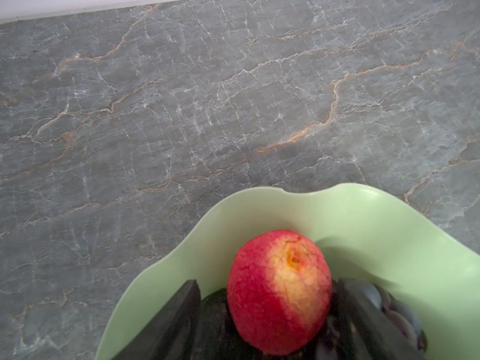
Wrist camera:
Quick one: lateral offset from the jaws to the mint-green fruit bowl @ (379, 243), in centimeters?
Maybe 7.1 centimeters right.

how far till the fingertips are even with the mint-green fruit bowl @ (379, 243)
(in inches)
About 1.2 inches along the axis.

